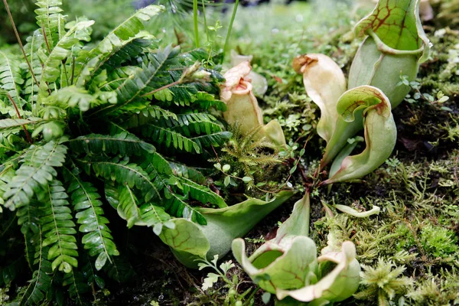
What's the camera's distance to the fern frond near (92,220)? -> roughly 410 millimetres
